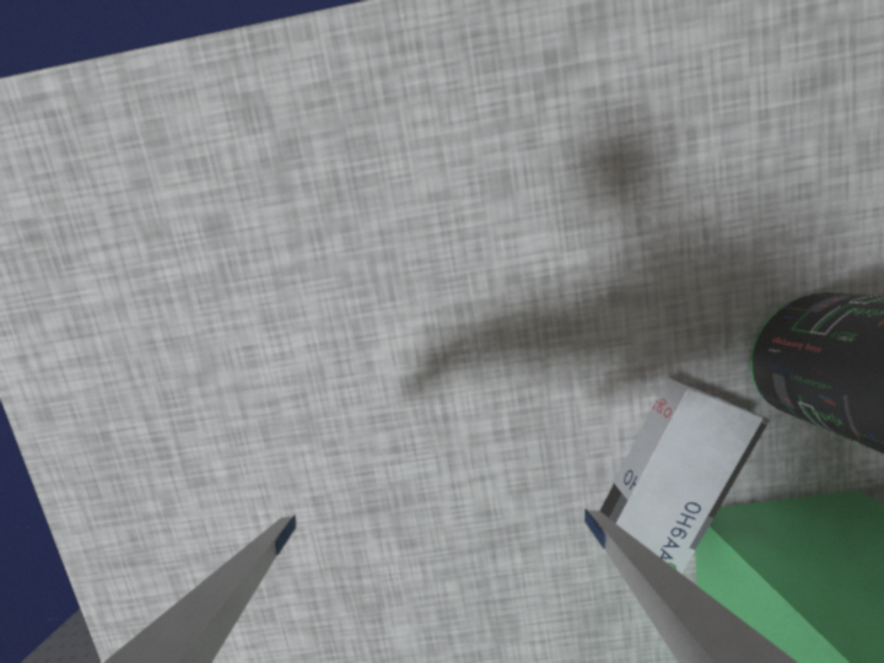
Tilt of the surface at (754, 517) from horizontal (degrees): 90°
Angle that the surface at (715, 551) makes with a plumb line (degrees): 0°
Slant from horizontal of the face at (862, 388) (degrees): 90°
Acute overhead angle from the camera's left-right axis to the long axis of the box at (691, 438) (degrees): 68°
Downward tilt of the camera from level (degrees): 81°
